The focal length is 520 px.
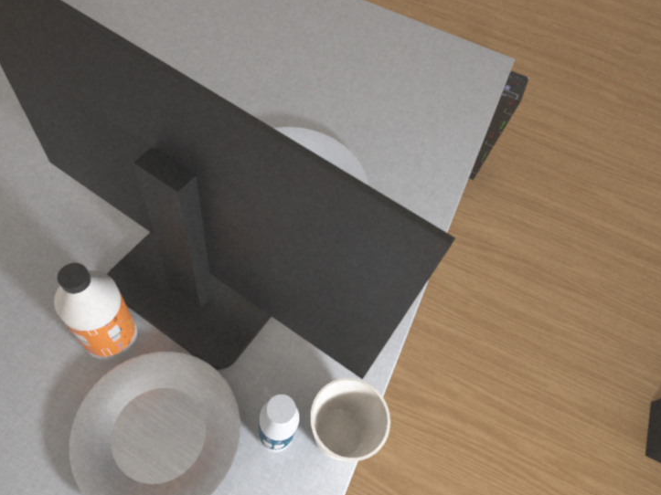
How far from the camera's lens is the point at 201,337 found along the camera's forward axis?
0.692 metres

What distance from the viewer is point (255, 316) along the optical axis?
2.353ft

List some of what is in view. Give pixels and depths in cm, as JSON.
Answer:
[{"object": "plate", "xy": [154, 436], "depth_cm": 63.0}, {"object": "bottle", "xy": [94, 311], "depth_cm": 56.4}, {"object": "monitor", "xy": [206, 191], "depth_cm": 50.8}]

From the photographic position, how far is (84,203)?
781mm

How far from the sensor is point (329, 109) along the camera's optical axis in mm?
944

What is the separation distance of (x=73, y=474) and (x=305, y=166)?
458 mm

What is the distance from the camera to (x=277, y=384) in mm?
685

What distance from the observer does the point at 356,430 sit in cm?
66.6

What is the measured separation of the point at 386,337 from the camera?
1.679ft

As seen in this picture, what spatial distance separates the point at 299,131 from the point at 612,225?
5.334ft

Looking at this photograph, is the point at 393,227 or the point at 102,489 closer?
the point at 393,227

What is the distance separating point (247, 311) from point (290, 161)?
371mm

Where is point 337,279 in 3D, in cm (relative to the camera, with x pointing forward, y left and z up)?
(48.4, -0.7, -3.0)

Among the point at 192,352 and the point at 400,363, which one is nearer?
the point at 192,352

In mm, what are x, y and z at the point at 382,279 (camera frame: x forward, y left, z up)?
(437, -43, -26)

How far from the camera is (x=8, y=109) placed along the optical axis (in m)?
0.849

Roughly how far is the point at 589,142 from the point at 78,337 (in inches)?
87.96

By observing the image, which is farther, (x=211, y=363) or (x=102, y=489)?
(x=211, y=363)
